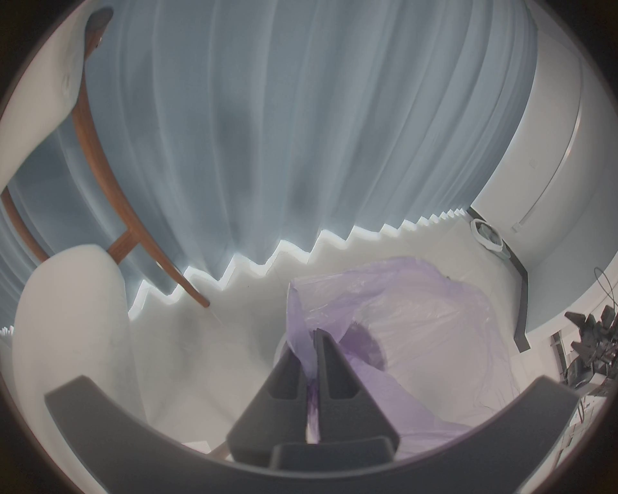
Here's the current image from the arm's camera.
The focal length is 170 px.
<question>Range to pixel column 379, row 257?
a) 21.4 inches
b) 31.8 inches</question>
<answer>b</answer>
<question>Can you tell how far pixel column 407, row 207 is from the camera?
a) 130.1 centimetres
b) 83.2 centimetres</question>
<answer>b</answer>
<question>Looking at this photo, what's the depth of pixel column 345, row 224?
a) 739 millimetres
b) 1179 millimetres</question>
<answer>a</answer>
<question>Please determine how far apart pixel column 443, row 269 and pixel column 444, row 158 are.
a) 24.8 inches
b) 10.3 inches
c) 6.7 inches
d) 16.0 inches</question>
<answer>a</answer>
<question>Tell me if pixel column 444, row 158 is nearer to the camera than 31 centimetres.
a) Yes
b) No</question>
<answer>b</answer>
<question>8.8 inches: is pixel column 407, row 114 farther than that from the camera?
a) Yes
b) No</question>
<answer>a</answer>
